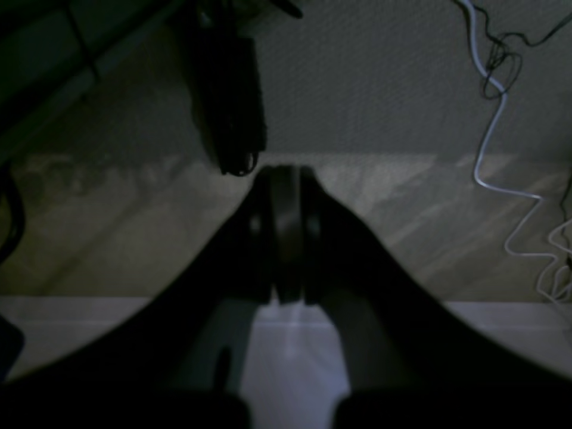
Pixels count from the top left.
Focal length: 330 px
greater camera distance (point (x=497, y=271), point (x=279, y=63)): point (x=497, y=271)
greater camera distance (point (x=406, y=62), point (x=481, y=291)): point (x=481, y=291)
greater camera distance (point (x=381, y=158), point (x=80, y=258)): point (x=80, y=258)
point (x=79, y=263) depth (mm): 1005
